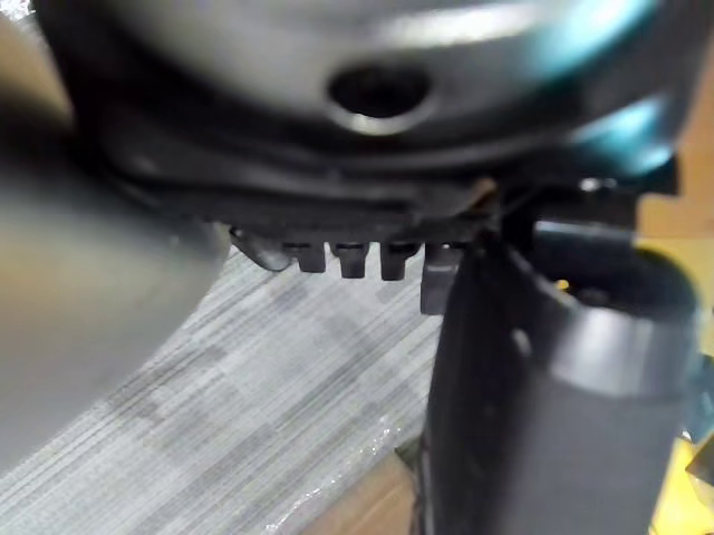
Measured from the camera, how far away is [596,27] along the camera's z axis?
1.36 inches

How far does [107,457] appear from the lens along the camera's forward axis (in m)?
0.59

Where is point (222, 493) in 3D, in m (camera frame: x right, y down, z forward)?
(-0.292, 0.401, 0.655)

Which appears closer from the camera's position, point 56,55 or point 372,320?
point 56,55

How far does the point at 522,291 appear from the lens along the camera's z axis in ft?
0.15

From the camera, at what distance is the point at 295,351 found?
2.254 feet

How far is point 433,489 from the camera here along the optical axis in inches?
2.65

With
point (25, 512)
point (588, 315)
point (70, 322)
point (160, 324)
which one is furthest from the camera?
point (25, 512)

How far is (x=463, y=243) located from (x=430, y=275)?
0.108ft

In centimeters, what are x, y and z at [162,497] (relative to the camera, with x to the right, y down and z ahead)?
(-39.1, 39.1, 62.3)

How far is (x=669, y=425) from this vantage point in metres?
0.04

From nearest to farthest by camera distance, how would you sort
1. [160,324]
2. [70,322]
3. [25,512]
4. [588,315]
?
[588,315]
[70,322]
[160,324]
[25,512]

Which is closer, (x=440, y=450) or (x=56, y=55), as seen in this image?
(x=56, y=55)

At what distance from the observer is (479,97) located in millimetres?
40

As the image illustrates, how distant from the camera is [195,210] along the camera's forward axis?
2.31 inches

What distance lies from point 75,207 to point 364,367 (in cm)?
69.5

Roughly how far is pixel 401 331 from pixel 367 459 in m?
0.28

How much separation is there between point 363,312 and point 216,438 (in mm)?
376

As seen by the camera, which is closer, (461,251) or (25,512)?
(461,251)

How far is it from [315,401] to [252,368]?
0.479 feet

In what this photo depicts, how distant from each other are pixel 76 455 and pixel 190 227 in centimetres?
75.1

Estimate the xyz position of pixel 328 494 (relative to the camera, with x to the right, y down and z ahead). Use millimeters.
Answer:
(-93, 439, 712)

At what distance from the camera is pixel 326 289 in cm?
68.9
